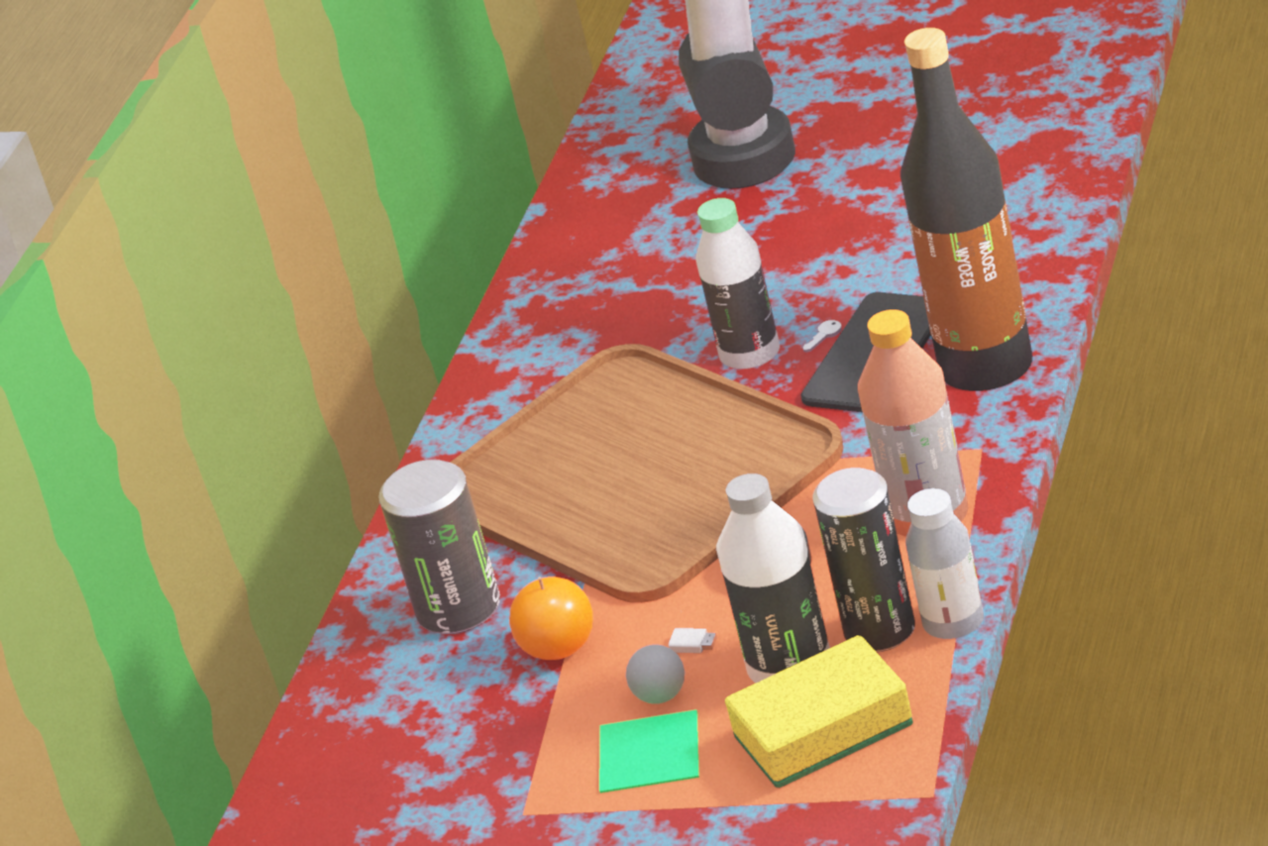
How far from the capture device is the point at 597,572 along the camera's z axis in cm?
276.9

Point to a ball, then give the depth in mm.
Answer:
[655, 674], 2605 mm

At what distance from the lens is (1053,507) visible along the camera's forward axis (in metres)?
3.95

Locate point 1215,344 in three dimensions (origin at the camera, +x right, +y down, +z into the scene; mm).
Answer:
(660, -89, 4127)

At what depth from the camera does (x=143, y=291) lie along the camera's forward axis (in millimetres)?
2858

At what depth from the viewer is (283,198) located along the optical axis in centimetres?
310.6

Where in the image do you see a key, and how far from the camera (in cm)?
(823, 333), 296.2 cm

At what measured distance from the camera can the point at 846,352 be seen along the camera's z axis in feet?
9.60

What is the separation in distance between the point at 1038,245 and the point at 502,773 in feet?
2.32

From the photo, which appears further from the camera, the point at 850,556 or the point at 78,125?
the point at 78,125

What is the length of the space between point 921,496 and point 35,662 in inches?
26.28

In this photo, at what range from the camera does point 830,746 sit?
8.306 feet

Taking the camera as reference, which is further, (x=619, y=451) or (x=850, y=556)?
(x=619, y=451)

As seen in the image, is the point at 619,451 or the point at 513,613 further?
the point at 619,451

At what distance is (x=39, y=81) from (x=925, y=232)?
2.69m

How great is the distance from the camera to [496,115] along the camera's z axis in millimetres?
3574

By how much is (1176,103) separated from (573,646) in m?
2.09

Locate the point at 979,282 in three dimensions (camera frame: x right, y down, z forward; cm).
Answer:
(26.6, -10.8, 280.0)

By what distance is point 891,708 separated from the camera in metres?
2.54
